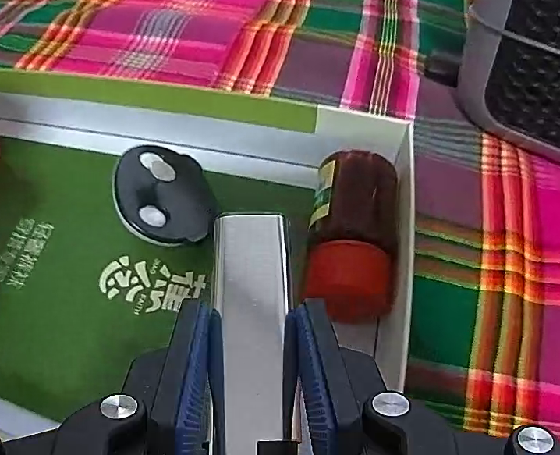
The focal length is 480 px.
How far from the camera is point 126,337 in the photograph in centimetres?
15.8

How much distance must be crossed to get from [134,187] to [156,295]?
40 millimetres

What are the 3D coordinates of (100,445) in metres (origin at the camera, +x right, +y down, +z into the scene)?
(-0.028, 0.035, 0.066)

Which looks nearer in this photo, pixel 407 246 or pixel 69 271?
pixel 407 246

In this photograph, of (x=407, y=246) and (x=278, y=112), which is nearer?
(x=407, y=246)

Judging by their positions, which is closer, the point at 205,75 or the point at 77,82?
the point at 77,82

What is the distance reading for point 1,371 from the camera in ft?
0.478

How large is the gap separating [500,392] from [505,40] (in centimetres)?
14.3

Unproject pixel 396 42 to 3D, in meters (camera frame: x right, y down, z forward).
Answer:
(0.073, -0.113, 0.275)

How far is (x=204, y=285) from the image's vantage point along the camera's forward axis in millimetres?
172

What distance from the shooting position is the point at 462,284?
17.8 centimetres

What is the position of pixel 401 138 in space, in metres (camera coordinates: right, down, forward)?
(0.048, -0.034, 0.182)

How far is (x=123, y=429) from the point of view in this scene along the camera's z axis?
72mm

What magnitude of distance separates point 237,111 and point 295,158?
32mm

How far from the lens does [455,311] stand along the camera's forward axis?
0.172 metres

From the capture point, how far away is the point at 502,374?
0.157m

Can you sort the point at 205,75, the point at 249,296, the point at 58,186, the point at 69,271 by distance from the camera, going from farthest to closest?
the point at 205,75 → the point at 58,186 → the point at 69,271 → the point at 249,296

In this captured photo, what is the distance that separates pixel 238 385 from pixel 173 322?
5.8 centimetres

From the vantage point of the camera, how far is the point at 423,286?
0.178 metres

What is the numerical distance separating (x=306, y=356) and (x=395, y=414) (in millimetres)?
27

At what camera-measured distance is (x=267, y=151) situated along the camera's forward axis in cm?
20.2

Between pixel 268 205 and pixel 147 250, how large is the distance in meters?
0.052

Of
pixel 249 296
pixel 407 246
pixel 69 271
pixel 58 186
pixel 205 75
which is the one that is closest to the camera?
pixel 249 296
